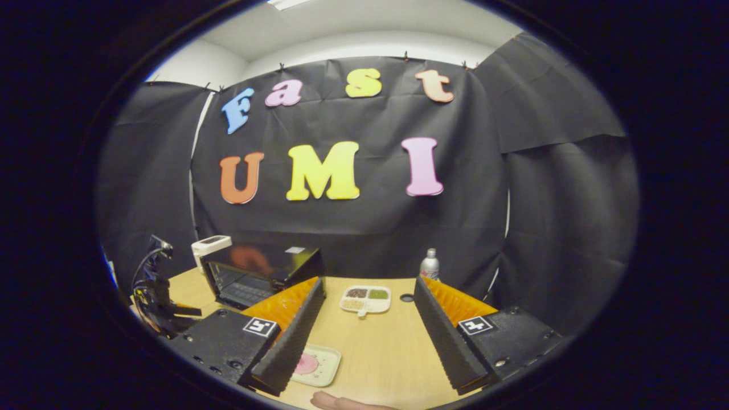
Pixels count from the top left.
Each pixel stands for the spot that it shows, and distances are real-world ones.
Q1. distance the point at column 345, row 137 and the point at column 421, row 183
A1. 412 mm.

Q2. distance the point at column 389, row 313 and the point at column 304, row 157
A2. 798 mm.

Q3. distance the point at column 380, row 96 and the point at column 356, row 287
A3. 977 mm.

